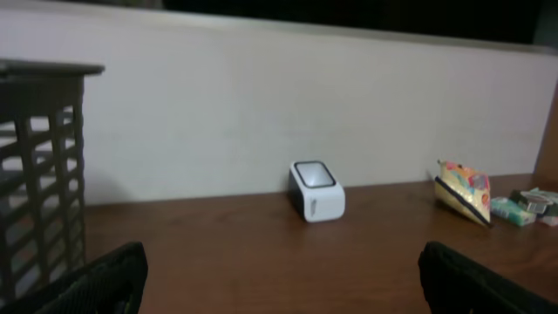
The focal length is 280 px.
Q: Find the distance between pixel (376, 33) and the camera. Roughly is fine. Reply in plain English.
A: Pixel (376, 33) lies at roughly 0.64 meters from the camera.
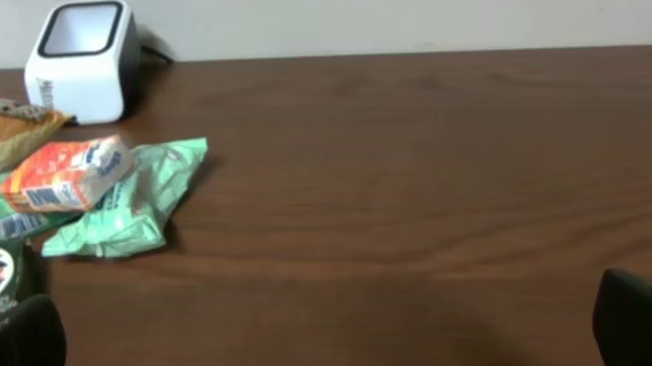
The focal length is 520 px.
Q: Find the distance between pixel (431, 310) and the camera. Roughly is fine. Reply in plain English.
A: Pixel (431, 310) lies at roughly 0.31 meters from the camera.
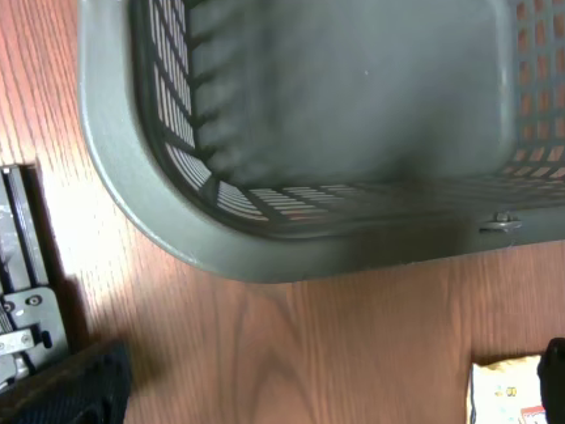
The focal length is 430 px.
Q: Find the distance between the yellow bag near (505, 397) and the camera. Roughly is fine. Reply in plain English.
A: The yellow bag near (505, 397) lies at roughly 0.46 meters from the camera.
